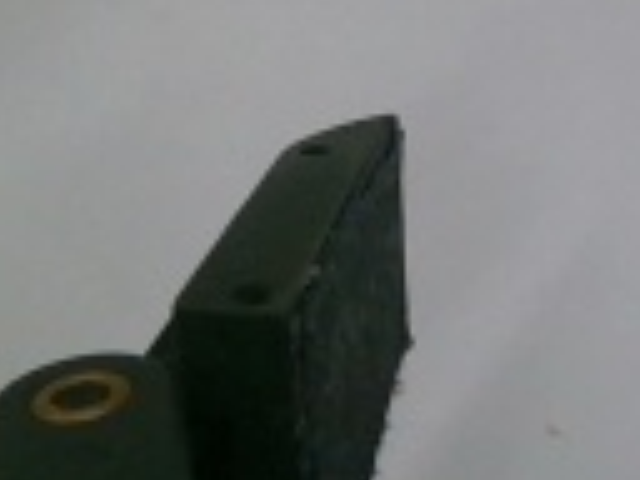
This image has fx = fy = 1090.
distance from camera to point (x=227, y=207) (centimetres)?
17.9 cm
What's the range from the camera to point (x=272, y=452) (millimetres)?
77 mm
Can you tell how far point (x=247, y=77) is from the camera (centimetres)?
18.8 cm
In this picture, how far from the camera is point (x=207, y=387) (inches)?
3.0 in
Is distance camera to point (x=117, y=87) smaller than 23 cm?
Yep
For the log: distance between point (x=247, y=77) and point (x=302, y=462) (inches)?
4.7 in
